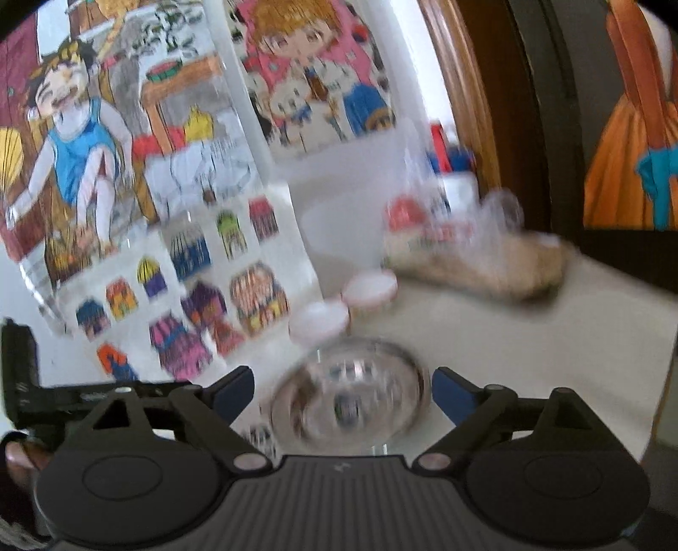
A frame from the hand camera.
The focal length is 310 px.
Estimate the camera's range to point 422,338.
15.6 inches
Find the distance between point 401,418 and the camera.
10.9 inches
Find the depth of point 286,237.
18.5 inches
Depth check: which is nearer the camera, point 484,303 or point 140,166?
Point 140,166
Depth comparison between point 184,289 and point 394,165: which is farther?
Point 394,165
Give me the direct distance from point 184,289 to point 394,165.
16.3 inches
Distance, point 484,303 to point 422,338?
4.2 inches
